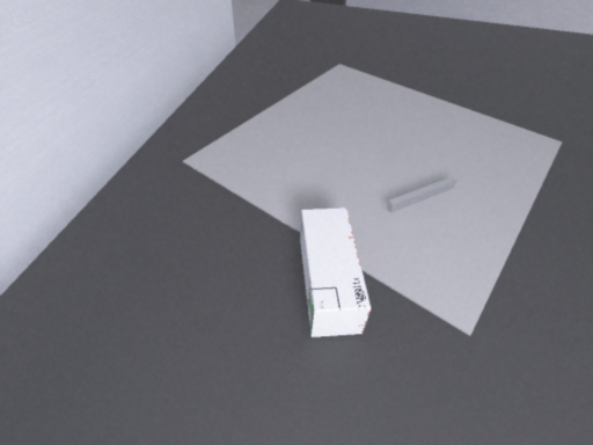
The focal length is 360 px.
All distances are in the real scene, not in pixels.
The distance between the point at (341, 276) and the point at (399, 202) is 14.8cm.
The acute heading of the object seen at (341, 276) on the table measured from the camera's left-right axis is 85°.
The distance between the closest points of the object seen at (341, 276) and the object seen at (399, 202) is 7.0cm.
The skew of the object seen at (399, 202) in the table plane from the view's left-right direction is 27°.
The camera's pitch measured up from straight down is 42°.
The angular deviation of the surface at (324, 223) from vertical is 90°.
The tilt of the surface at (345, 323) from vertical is 0°.
